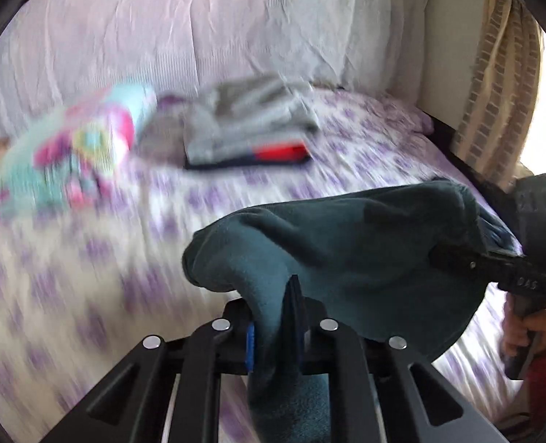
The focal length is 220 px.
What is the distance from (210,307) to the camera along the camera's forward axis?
8.16 inches

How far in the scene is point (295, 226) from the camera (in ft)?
0.42

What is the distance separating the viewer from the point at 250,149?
0.39 meters

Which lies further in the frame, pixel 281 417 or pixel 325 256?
pixel 325 256

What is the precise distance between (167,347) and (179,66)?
0.71 m

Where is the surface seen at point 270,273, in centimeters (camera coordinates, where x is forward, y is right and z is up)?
(10.2, -0.1, -2.4)

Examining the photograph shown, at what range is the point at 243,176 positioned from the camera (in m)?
0.39

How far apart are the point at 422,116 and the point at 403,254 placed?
0.83 meters

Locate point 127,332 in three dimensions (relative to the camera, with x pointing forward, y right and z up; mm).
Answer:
(164, -141, -107)

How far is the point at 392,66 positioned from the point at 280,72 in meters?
0.47

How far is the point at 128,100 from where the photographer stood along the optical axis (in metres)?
0.38

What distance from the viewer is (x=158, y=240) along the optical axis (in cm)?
25.8

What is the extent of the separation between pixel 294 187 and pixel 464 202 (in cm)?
27.9

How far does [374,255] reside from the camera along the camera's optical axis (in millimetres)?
138

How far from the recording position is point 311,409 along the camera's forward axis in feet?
0.22

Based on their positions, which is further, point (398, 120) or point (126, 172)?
point (398, 120)

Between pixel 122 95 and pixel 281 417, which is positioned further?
pixel 122 95
